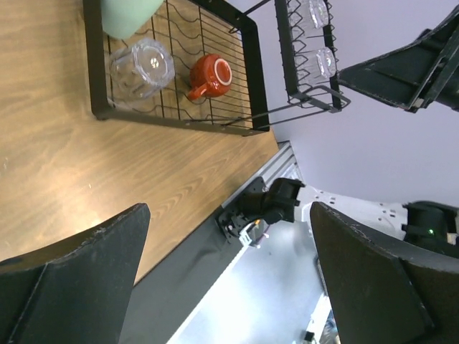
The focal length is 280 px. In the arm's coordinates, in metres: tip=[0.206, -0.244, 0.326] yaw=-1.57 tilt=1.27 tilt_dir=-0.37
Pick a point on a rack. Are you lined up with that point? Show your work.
Rack: at (179, 122)
Where the gripper would land if it went straight down: (42, 224)
Gap right in the picture ≈ 0.169 m
Gap up in the picture ≈ 0.175 m
Picture right, in the arm's axes = (cos(yaw), sin(yaw)) = (cos(-1.57), sin(-1.57)) = (0.001, -1.000)
Picture up, in the arm's axes = (-sin(yaw), cos(yaw)) = (1.000, 0.001)
Move = gap right * picture right + gap up * picture up = 0.169 * (0.001, -1.000) + 0.175 * (1.000, 0.001) = (0.175, -0.169) m
New position = tip + move = (0.206, -0.244) + (0.175, -0.169) = (0.381, -0.413) m
Distance to move = sqrt(0.175^2 + (-0.169)^2) = 0.243 m
Lined up (within 0.02 m)? 0.243 >= 0.02, so no
